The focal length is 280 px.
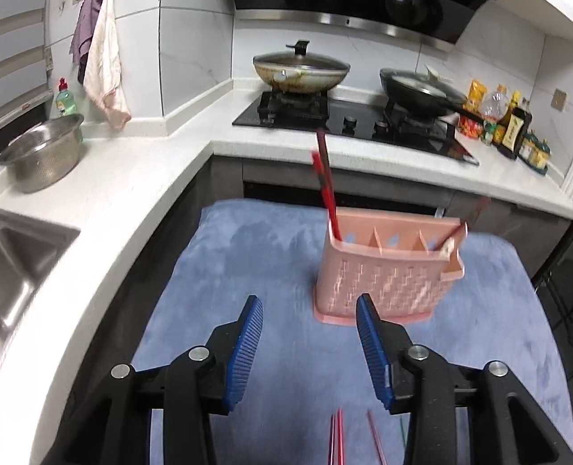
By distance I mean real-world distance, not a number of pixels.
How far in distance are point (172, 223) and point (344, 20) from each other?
0.934 m

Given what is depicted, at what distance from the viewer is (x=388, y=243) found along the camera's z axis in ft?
1.104

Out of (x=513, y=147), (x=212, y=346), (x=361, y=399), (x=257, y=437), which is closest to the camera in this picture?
(x=212, y=346)

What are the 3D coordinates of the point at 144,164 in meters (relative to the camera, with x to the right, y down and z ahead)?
(-0.320, -0.149, 0.544)

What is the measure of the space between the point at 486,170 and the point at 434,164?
0.230m

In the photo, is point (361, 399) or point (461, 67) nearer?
point (361, 399)

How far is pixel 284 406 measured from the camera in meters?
0.272

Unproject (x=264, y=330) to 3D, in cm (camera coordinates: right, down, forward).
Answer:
(-3.0, 13.0, 34.9)

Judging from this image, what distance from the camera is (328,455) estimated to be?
8.92 inches

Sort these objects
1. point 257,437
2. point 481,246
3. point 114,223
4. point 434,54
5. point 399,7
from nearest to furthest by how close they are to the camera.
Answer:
point 257,437 < point 114,223 < point 481,246 < point 399,7 < point 434,54

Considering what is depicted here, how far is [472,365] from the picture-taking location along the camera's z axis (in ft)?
0.975

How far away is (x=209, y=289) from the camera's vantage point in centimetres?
39.0

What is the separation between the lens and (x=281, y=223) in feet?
1.665

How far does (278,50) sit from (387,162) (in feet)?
2.410

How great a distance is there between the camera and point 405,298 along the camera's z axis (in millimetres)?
320

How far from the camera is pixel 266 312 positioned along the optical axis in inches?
14.53

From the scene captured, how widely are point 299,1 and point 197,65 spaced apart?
450mm

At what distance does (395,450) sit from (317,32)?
4.115ft

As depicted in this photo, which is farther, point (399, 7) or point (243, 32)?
point (243, 32)

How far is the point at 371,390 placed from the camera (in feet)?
0.941

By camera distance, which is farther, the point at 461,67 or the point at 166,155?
the point at 461,67

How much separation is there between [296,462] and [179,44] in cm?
89.9

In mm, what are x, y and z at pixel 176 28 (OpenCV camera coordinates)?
(-305, -536, 538)
